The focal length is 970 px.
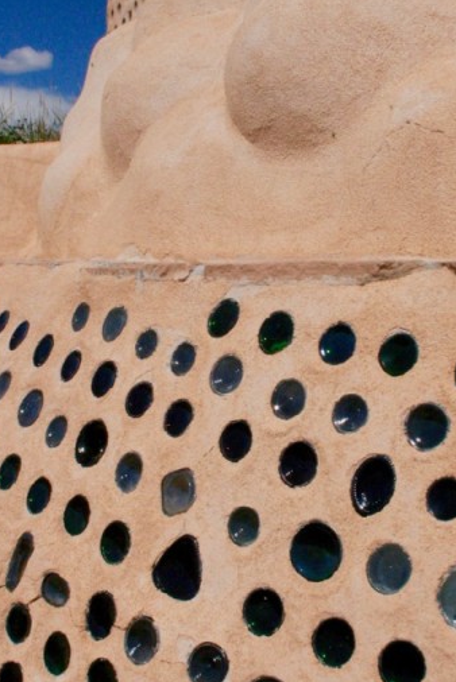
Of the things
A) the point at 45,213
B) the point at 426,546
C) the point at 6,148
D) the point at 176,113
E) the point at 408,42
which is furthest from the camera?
the point at 6,148

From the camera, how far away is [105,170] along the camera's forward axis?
3.62m

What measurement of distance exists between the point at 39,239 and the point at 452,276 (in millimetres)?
2657

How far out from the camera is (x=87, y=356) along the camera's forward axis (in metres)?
2.20

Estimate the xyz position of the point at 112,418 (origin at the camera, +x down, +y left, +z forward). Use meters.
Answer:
(0.16, 0.24, 2.05)

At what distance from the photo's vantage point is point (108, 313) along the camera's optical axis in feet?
7.28

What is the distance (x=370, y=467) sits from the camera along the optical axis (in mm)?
1692

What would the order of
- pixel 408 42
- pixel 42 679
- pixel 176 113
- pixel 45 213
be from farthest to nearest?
pixel 45 213 → pixel 176 113 → pixel 408 42 → pixel 42 679

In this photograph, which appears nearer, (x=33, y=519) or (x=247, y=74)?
(x=33, y=519)

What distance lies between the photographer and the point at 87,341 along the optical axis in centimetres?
223

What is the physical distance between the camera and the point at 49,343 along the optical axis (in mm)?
2321

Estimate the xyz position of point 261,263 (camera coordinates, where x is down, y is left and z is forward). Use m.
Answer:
(-0.16, -0.07, 1.98)

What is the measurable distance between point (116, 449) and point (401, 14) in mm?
1345

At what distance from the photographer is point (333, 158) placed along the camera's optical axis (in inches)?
99.8

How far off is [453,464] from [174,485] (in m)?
0.55

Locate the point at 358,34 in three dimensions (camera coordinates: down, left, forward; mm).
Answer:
(-805, -342, 2505)

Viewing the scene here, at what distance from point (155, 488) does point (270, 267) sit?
0.49 meters

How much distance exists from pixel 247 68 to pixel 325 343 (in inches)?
46.7

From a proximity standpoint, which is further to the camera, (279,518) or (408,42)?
(408,42)

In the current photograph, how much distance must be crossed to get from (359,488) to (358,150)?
1.08 metres

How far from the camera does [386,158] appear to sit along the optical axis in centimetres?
239

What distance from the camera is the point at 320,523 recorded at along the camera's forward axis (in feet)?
5.56

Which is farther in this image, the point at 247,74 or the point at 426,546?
the point at 247,74
